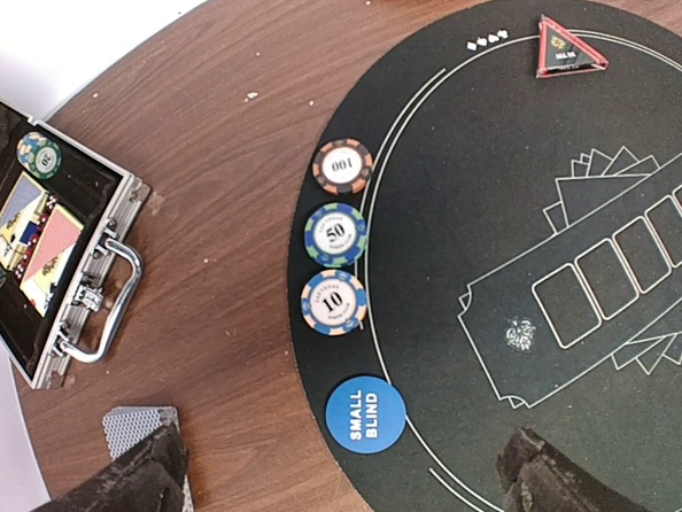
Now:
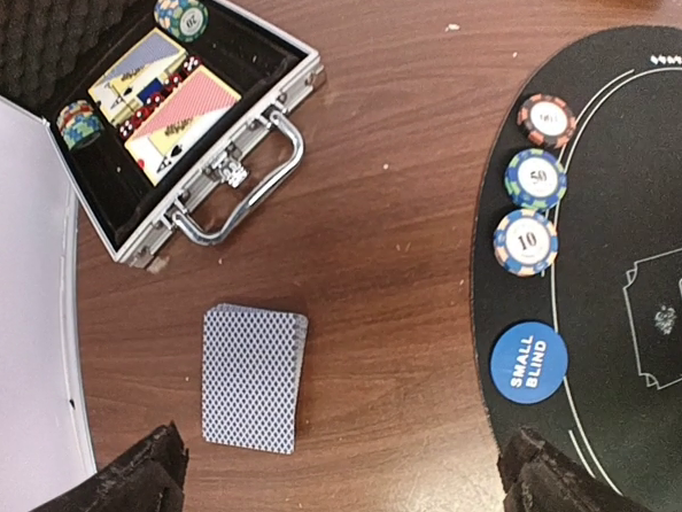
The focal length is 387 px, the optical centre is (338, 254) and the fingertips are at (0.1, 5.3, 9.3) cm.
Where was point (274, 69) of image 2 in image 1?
[102, 197]
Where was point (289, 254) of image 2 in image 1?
[151, 356]
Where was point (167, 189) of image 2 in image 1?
[50, 324]
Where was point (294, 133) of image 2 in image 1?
[128, 253]
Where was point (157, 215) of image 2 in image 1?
[50, 346]
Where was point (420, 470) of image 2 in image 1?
out of view
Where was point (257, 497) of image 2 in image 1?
out of view
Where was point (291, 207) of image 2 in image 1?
[144, 315]
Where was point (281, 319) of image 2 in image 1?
[155, 414]
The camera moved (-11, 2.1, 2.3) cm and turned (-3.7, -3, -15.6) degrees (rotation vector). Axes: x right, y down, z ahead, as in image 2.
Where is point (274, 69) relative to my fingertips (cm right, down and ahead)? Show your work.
Match in image 1: (102, 197)
Lens distortion: too large to triangulate
Estimated depth ≈ 26.9 cm
Right of the camera ≈ -4.8 cm
Down from the camera ≈ -14.1 cm
Offset = (right, down, depth) - fingertips = (-4.8, -14.1, 26.9) - (0.1, 5.3, 9.3) = (-4.9, -19.4, 17.6) cm
Is that point where the fingertips would close? no
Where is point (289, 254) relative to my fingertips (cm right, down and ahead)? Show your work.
Match in image 1: (151, 356)
Lens distortion: too large to triangulate
Estimated depth ≈ 25.3 cm
Right of the camera = (x - centre x) · depth / focal length = (289 - 338) · 25.3 / 387 = -3.2 cm
Down from the camera = (y - centre y) · depth / focal length = (254 - 254) · 25.3 / 387 = 0.0 cm
Offset = (right, down, depth) - fingertips = (-3.2, 0.0, 25.3) - (0.1, 5.3, 9.3) = (-3.3, -5.3, 16.0) cm
Is that point where the fingertips would close? no
